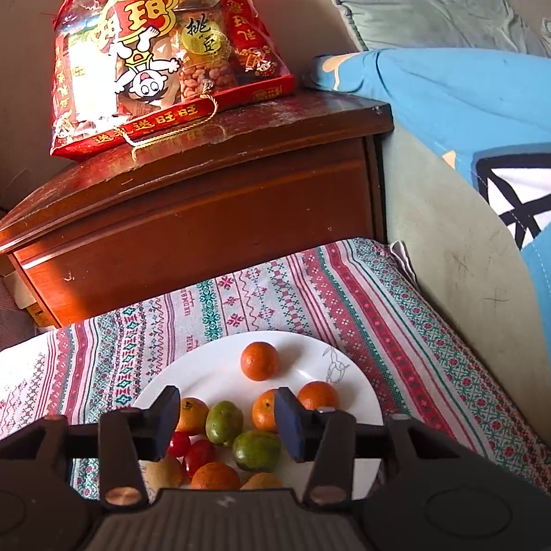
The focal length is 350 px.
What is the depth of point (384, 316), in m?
0.290
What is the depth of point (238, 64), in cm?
39.2
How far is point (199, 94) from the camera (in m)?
0.422
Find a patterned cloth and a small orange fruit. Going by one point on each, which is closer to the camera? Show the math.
Patterned cloth: at (345, 295), depth ≈ 32.6 cm
Small orange fruit: at (192, 419), depth ≈ 24.6 cm
Comparison: 24.6 < 32.6
Answer: small orange fruit
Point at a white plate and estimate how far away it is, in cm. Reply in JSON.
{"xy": [207, 372], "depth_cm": 29.8}
